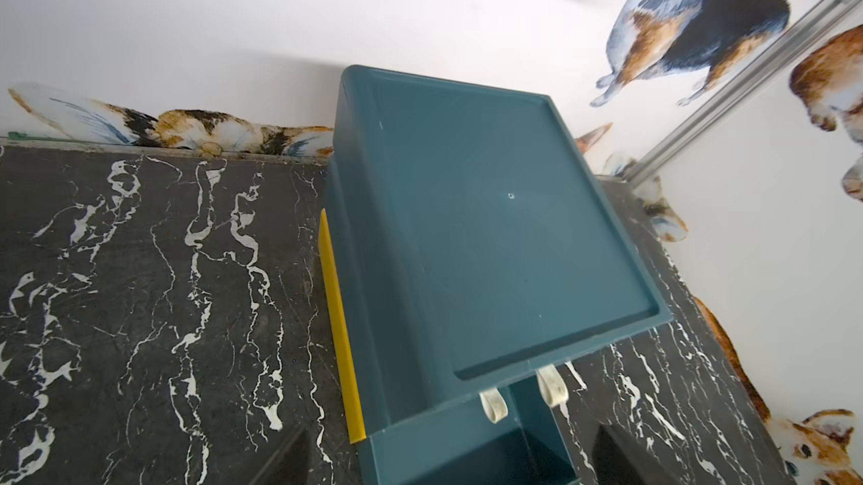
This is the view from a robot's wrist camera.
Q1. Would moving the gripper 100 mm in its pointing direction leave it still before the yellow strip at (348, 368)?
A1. Yes.

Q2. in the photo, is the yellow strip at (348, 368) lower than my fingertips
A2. No.

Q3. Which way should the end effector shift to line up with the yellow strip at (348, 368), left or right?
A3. Left for the yellow strip at (348, 368).

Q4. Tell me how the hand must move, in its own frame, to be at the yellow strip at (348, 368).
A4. It's 89 mm left, 124 mm down and 151 mm forward.

